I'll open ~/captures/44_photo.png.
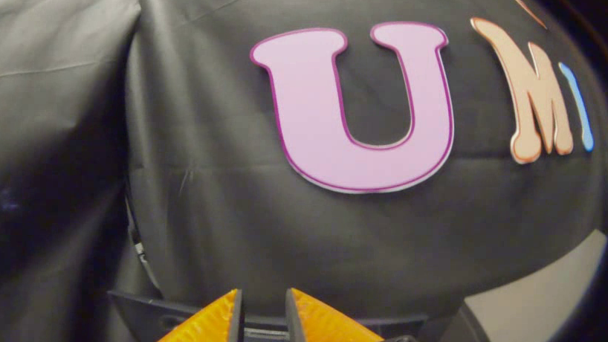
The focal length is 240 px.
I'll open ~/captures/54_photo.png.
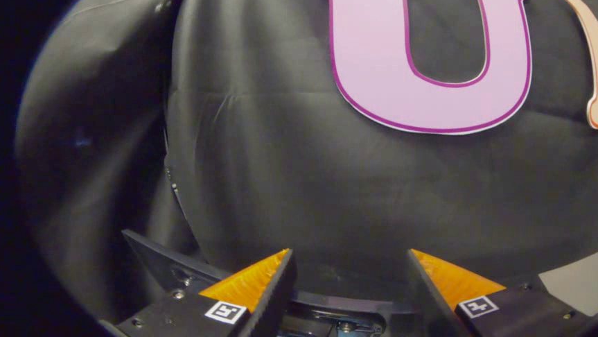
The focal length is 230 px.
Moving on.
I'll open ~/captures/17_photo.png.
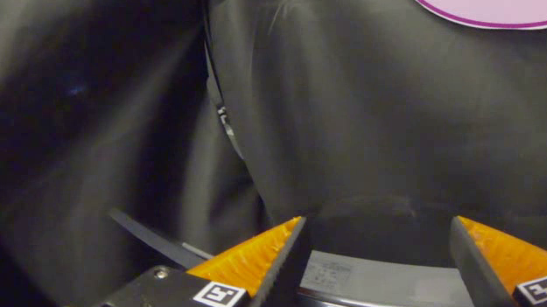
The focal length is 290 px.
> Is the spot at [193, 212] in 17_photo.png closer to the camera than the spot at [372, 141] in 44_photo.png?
No.
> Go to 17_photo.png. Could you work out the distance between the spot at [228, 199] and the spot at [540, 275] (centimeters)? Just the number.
39.7
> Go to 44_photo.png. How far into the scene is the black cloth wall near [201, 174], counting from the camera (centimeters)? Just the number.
32.2
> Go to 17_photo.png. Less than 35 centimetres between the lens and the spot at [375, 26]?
Yes.
